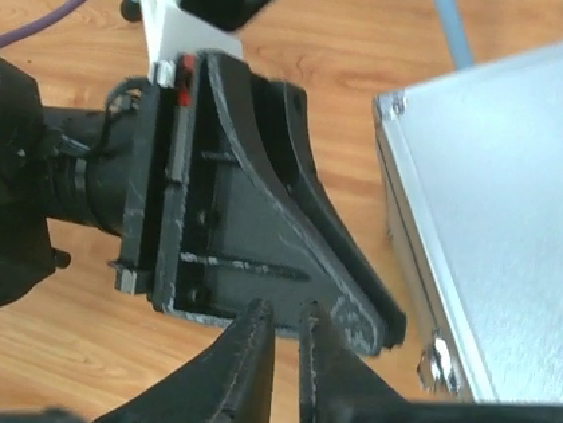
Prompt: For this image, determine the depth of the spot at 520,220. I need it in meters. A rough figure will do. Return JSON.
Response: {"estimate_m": 0.24}

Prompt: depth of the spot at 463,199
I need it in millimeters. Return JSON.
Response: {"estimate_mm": 246}

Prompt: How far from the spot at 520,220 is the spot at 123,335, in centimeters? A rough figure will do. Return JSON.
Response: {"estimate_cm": 30}

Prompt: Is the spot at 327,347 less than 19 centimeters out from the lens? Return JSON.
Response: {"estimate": true}

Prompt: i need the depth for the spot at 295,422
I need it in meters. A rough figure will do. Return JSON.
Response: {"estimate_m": 0.37}

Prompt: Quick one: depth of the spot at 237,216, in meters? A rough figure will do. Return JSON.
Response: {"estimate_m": 0.22}

